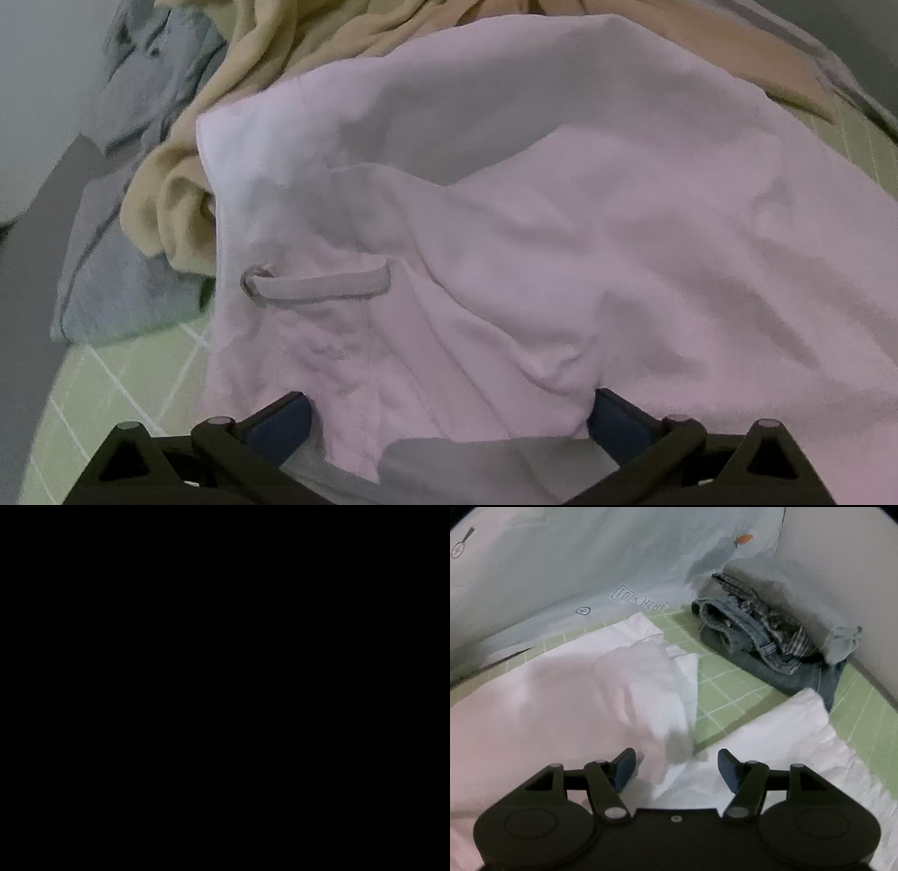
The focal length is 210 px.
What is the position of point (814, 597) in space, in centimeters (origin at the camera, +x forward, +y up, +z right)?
(27.1, 17.7, 23.5)

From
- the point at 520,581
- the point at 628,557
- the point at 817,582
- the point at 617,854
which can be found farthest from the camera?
the point at 817,582

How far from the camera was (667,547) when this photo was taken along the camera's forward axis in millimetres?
340

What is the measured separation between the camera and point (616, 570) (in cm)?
32.5

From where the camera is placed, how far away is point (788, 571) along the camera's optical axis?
1.118ft

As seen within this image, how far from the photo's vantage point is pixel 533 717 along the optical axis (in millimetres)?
204

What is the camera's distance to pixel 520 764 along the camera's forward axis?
0.535 feet

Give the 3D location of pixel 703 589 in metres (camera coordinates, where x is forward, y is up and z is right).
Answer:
(0.458, 0.271, 0.061)

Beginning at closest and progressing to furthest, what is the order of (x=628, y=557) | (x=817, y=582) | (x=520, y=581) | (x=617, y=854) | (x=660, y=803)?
(x=617, y=854), (x=660, y=803), (x=520, y=581), (x=628, y=557), (x=817, y=582)

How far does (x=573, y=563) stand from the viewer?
260 millimetres

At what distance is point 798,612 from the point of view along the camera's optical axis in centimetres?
24.2

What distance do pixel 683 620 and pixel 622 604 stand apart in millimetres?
127

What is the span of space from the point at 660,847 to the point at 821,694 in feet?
0.921

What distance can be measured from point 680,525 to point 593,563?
0.191 metres

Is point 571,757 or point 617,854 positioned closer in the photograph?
point 617,854

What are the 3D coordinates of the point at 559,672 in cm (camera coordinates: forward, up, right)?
(25.8, 3.9, -16.5)

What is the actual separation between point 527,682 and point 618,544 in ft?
0.907

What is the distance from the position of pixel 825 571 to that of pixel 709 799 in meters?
0.578

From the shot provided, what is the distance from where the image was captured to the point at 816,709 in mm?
223

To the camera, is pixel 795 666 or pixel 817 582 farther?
pixel 817 582

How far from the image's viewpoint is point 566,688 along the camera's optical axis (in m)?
0.239

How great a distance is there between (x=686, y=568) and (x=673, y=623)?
6.20 inches

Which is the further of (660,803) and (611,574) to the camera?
(611,574)
